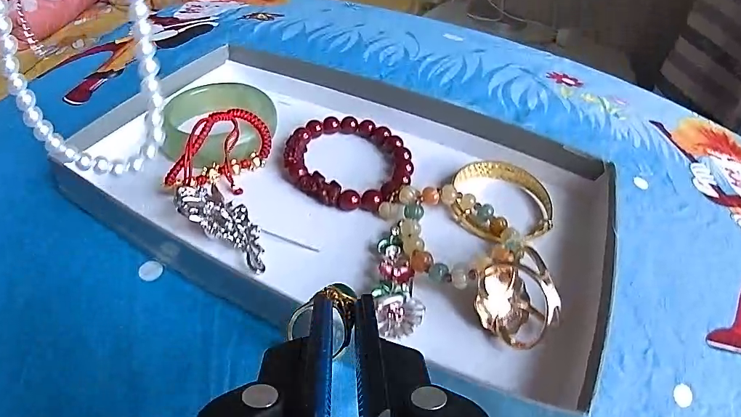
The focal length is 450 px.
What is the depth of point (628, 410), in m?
0.152
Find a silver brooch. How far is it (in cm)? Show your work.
Position in the image: (222, 220)
Endpoints: (182, 186), (263, 249)
Span in the image = √((263 − 182)² + (249 − 186)²) = 103 px
Real span ≈ 5.1 cm
Depth = focal length × real span ÷ span in the image = 450 × 5.1 ÷ 103 = 22.3 cm
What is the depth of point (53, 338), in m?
0.168
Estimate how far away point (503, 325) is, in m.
0.180
